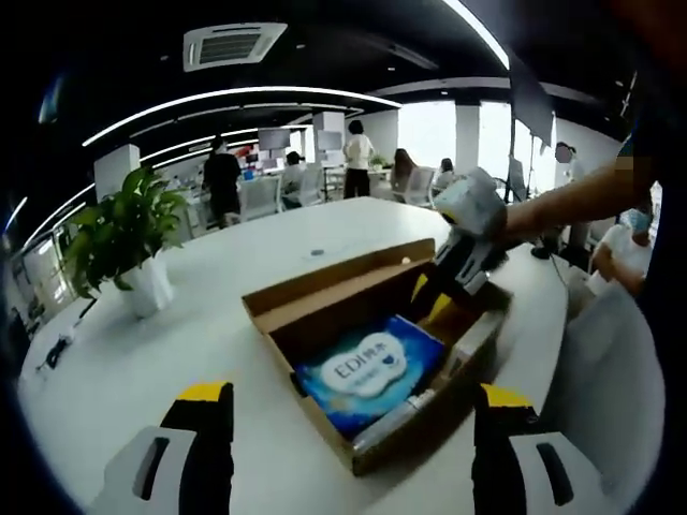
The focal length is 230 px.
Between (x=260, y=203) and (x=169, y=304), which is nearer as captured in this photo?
(x=169, y=304)

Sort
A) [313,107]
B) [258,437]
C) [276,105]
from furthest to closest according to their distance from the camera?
1. [313,107]
2. [276,105]
3. [258,437]

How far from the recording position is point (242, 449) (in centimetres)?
17.9

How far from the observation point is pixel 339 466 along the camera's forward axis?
17.5 cm

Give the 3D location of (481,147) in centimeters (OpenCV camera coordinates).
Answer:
(248.8, -263.2, 339.5)

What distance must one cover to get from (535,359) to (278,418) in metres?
0.383

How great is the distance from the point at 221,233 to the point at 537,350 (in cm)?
112.2

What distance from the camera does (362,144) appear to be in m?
2.958

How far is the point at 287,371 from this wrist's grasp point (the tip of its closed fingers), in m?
0.093

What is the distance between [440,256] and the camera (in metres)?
0.313

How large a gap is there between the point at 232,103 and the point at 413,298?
548.1 cm

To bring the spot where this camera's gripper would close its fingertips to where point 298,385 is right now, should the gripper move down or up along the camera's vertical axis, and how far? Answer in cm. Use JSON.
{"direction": "down", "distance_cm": 4.1}

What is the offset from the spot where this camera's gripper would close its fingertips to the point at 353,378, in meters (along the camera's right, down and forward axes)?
(0.001, 0.059, 0.116)

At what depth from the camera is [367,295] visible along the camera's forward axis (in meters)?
0.299

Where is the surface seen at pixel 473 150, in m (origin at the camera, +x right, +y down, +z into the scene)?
(2.379, -2.611, 3.545)

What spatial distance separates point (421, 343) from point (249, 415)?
0.242 metres

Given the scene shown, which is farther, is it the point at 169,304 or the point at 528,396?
the point at 169,304

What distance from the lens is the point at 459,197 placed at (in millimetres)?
227

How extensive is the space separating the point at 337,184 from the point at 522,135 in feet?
12.758

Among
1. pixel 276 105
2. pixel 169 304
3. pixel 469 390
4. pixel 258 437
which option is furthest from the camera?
pixel 276 105

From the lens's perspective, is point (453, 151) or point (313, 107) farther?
point (313, 107)

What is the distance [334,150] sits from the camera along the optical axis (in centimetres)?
342.9

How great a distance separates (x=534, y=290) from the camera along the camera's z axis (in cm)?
43.1

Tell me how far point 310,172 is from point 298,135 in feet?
14.605

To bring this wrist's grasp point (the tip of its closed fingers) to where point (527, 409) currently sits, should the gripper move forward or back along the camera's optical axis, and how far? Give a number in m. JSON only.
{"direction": "back", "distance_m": 0.062}

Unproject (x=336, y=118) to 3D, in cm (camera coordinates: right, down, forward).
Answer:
(-49.2, -427.7, 484.8)

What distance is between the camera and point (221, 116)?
3.746 meters
